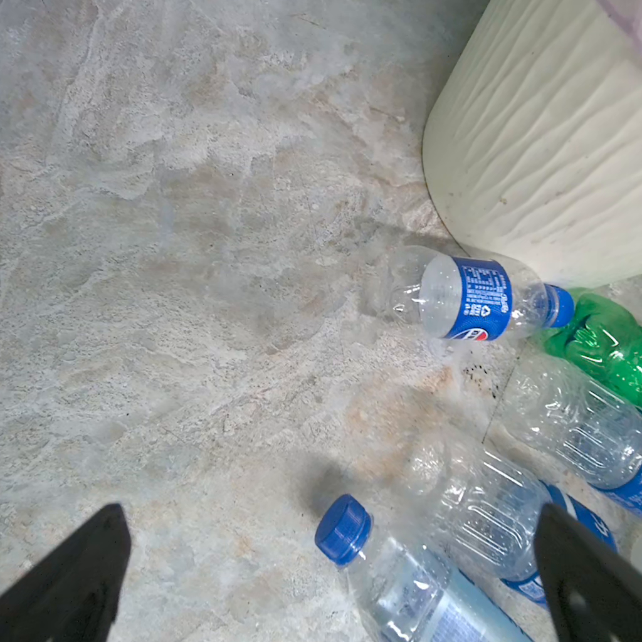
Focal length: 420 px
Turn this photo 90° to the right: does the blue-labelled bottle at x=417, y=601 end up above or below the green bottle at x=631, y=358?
above
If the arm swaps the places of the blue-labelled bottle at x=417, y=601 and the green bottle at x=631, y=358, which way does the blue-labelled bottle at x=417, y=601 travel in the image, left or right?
right
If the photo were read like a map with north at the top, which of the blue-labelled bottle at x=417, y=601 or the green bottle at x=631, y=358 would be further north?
the green bottle
